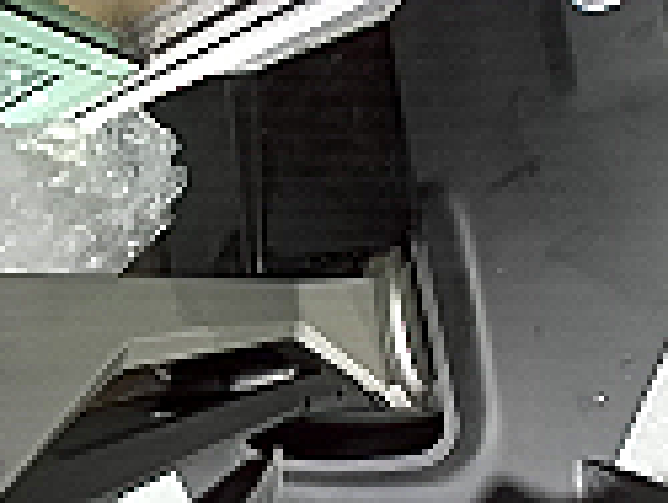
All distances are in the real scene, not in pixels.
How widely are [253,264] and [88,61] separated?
55.2 cm

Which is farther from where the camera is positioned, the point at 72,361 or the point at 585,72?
the point at 585,72

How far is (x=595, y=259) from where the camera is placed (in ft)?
1.16

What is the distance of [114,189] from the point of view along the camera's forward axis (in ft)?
0.98

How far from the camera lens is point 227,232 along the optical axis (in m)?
0.49

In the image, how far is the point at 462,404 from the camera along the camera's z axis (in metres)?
0.38

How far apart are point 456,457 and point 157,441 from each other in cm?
26.4

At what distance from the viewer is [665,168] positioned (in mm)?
338

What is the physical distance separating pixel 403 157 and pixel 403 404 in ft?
0.68

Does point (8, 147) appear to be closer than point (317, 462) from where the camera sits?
Yes

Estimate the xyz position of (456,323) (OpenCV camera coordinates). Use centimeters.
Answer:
(10.0, 5.9, 38.6)

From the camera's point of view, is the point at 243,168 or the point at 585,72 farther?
the point at 243,168

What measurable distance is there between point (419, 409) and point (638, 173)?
0.805 ft

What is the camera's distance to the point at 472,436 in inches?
14.79

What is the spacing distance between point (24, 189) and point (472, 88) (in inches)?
12.92

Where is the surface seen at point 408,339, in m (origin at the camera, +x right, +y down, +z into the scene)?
(0.054, 0.063, 0.342)

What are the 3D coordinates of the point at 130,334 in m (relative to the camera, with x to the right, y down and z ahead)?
(-0.076, 0.031, 0.188)

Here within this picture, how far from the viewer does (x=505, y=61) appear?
38.6 centimetres

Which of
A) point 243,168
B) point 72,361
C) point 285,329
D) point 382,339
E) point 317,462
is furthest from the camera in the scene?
point 243,168

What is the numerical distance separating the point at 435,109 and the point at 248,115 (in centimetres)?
21.1

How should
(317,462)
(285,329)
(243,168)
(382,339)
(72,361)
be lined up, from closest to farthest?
(72,361) < (285,329) < (382,339) < (317,462) < (243,168)

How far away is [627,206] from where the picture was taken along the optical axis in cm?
34.8

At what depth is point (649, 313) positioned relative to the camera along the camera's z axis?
0.34 metres
